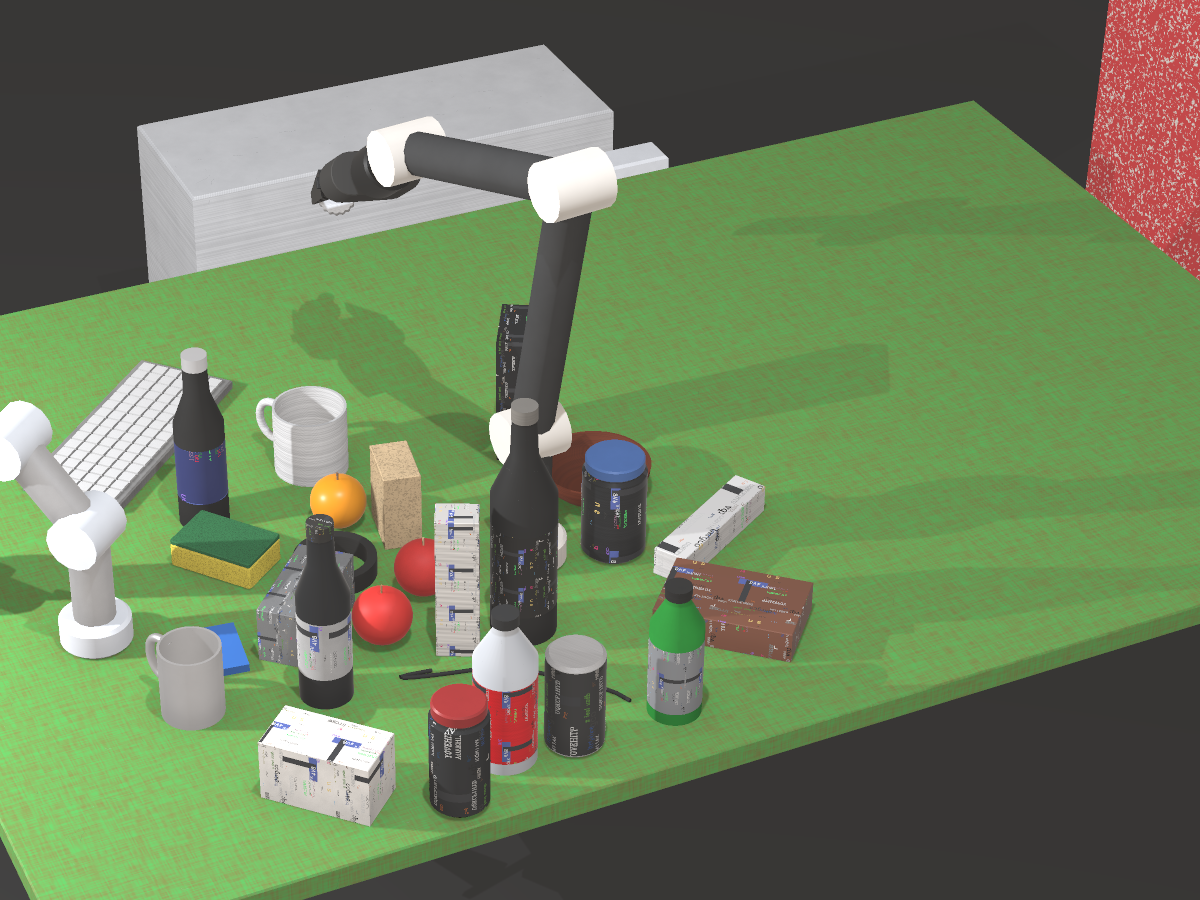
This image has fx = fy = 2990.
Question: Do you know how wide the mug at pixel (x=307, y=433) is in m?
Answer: 0.09

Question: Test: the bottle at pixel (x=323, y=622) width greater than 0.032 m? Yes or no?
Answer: yes

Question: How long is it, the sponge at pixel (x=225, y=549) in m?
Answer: 0.12

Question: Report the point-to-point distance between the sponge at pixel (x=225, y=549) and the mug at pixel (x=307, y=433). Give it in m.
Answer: 0.20

